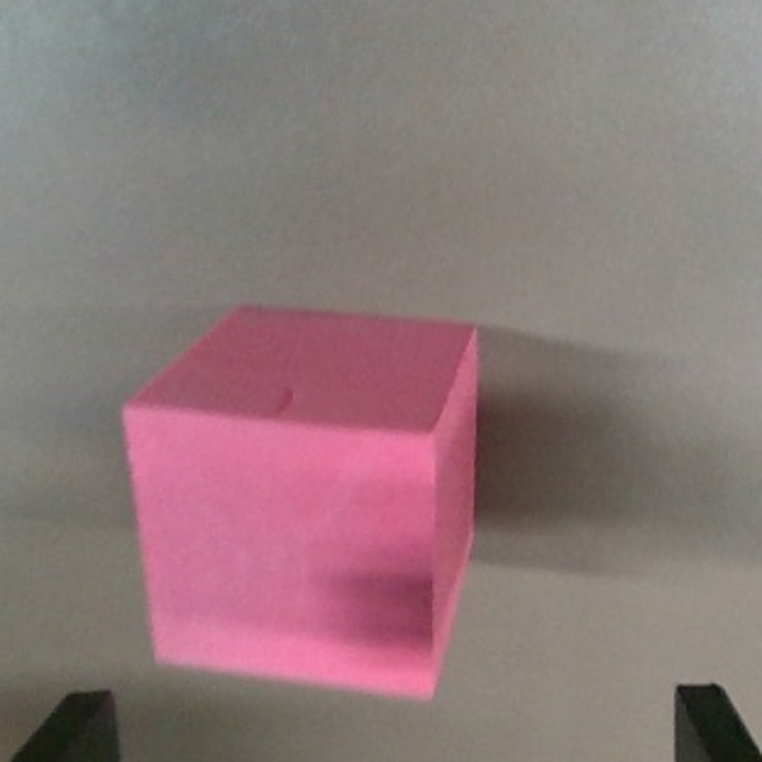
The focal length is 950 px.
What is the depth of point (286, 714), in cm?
27.7
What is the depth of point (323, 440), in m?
0.173
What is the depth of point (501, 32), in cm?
19.5
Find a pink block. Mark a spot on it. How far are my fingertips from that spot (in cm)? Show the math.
Where the fingertips would meet: pixel (400, 699), depth ≈ 16.4 cm
Pink block: pixel (301, 448), depth ≈ 17.4 cm
Forward = object depth − fingertip depth = 17.4 − 16.4 = 1.0 cm
Right of the fingertips ≈ -1.9 cm
Down from the fingertips ≈ -4.3 cm
Straight-line distance = √(forward² + right² + down²) = √(1.0² + (-1.9)² + (-4.3)²) = 4.8 cm
